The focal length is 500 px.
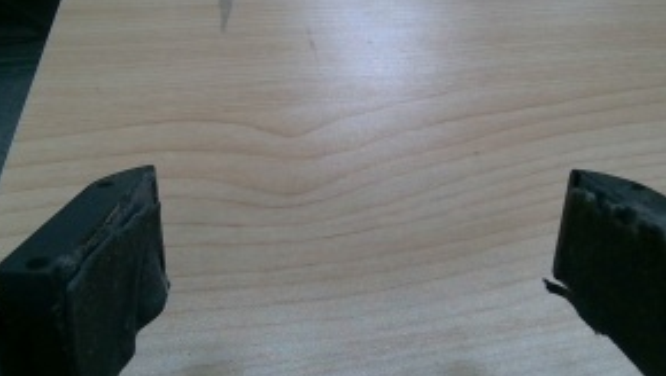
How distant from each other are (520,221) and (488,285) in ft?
0.082

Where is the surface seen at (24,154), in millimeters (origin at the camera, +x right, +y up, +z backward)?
(-96, 10, -149)

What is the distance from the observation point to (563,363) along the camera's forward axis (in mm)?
117

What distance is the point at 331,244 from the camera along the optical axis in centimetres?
13.4

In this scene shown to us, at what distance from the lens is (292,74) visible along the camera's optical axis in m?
0.181

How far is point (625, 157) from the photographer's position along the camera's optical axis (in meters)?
0.162

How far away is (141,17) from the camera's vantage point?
0.660ft

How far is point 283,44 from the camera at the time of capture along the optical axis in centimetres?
19.3

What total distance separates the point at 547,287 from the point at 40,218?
0.137m

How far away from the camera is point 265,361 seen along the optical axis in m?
0.113

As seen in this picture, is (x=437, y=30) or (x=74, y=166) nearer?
(x=74, y=166)

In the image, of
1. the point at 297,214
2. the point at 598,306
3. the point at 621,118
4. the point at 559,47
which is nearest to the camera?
the point at 598,306

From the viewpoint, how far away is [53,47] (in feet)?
0.609

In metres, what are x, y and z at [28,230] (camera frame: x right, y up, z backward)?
(-0.083, -0.012, -0.132)

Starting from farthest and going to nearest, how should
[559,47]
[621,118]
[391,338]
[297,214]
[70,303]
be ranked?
[559,47]
[621,118]
[297,214]
[391,338]
[70,303]

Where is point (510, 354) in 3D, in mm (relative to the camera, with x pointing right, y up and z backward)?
(41, -39, -118)

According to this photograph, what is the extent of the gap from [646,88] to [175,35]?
0.178 meters

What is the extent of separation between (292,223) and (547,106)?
10.2 cm

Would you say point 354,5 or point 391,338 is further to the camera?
point 354,5

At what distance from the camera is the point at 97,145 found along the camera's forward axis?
0.153 meters

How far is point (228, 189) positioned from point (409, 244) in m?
0.054

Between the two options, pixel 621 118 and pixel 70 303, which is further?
pixel 621 118

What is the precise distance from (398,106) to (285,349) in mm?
93
